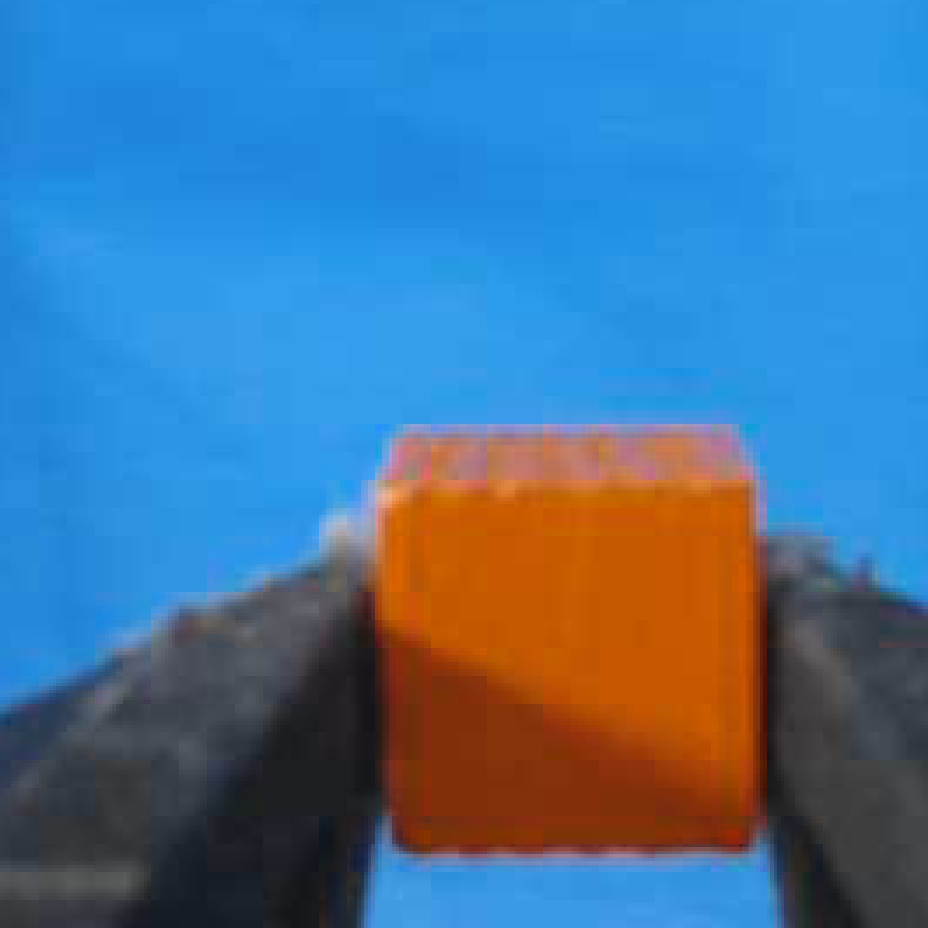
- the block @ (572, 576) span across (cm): 2.4
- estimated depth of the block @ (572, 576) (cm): 14.3
